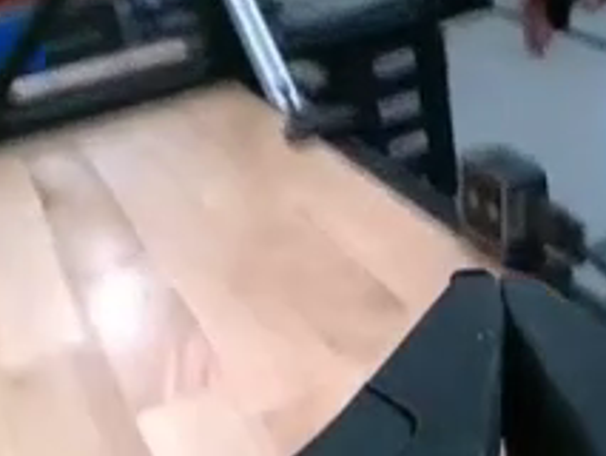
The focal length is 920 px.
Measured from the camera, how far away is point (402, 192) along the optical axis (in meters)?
0.58

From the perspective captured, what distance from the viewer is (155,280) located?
0.54 m

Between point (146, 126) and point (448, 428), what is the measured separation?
2.395 ft

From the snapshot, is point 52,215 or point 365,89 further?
point 365,89

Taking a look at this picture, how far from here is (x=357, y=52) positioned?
87.8 centimetres

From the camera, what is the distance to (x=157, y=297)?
519 millimetres

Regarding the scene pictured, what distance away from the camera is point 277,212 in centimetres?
58.9

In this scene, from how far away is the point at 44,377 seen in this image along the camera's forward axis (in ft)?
1.54

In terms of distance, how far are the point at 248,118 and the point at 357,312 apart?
1.071 ft

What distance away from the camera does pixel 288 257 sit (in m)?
0.53

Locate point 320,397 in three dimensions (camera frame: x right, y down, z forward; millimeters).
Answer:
(9, 73, 409)

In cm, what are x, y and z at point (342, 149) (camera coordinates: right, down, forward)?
(3.0, -5.7, 66.4)

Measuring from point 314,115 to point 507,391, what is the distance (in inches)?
25.85

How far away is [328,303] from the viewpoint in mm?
476

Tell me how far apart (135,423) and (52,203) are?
0.28 meters

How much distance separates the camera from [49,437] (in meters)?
0.42

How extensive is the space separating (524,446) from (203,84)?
78.2 centimetres

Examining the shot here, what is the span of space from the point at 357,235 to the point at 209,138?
0.756 feet

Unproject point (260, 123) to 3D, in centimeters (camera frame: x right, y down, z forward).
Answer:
(-3.2, -8.3, 73.8)
